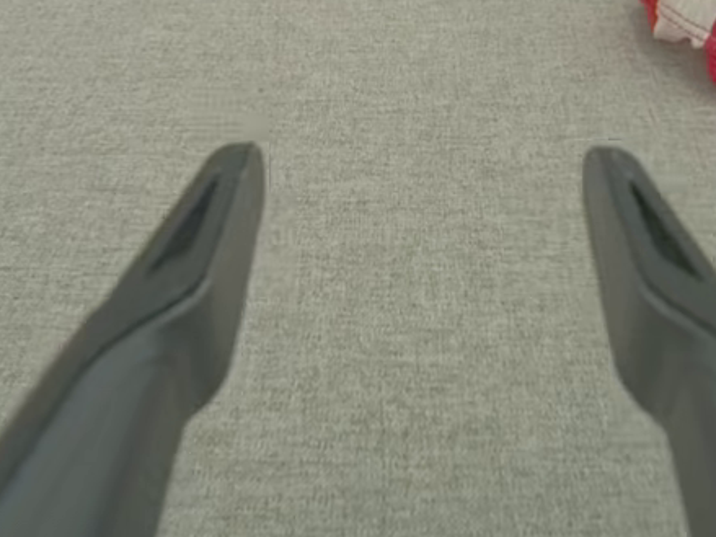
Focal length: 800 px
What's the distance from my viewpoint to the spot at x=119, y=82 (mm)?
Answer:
Approximately 267 millimeters.
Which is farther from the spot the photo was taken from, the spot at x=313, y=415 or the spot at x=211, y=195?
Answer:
The spot at x=313, y=415.
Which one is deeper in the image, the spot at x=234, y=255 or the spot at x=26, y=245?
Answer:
The spot at x=26, y=245.
